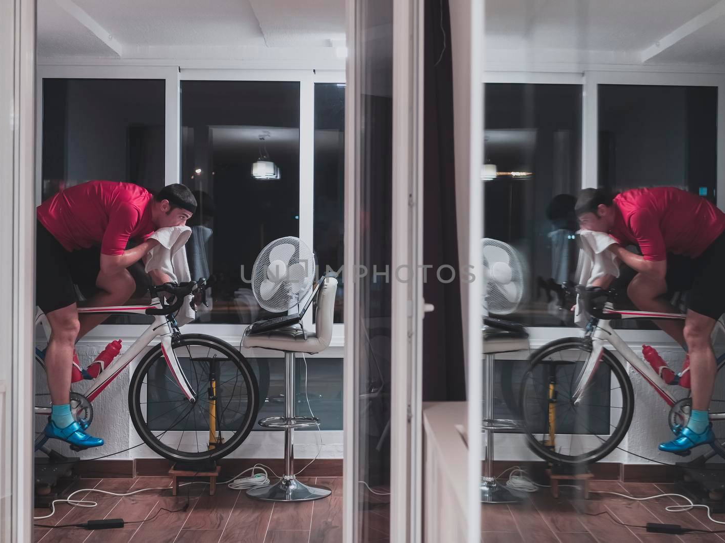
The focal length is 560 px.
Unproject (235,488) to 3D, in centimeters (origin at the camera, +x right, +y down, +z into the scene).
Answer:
(-74, 126, 326)

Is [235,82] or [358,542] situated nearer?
[358,542]

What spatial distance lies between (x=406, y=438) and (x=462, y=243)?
64cm

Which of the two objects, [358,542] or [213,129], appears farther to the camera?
[213,129]

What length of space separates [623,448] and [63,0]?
128 inches

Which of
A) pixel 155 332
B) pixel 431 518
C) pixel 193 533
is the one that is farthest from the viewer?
pixel 155 332

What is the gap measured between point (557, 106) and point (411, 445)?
1204mm

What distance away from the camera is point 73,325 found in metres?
3.19

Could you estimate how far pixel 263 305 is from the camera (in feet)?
10.8

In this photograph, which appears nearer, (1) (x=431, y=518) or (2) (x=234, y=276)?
(1) (x=431, y=518)

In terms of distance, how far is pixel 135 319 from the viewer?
3470 mm

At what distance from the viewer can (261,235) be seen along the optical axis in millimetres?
3540

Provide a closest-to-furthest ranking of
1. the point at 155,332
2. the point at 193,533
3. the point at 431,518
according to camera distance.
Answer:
the point at 431,518
the point at 193,533
the point at 155,332

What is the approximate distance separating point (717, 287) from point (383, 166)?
55.4 inches

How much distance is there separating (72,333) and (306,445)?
153 cm

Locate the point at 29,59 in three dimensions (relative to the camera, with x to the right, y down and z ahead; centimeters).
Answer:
(-113, -72, 190)

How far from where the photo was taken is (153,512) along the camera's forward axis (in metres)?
2.94

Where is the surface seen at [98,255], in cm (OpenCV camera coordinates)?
(-157, -9, 334)

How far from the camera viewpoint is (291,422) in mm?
3142

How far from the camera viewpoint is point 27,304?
1920mm

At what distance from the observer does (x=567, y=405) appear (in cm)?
65

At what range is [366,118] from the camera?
178 centimetres

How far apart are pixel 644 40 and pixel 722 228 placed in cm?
15
